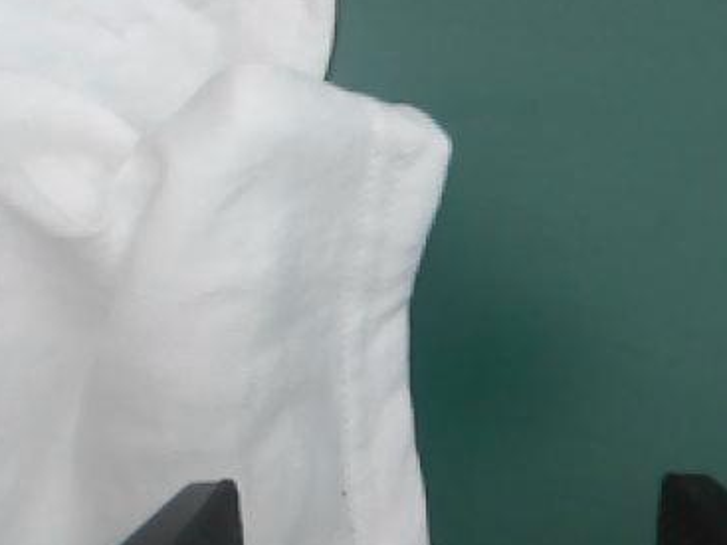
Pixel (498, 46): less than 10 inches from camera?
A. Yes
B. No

A

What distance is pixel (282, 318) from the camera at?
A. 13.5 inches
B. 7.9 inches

B

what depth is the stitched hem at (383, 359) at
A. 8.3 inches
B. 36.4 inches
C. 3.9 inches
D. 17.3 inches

A

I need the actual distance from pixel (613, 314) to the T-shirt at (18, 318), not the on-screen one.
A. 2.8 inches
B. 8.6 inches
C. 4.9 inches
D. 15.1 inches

C

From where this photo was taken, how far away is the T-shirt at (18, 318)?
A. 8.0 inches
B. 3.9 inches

A

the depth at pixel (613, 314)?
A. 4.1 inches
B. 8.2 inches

B

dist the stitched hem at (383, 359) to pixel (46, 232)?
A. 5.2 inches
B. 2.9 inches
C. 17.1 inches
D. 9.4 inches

B

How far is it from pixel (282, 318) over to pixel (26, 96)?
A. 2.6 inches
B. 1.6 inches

A

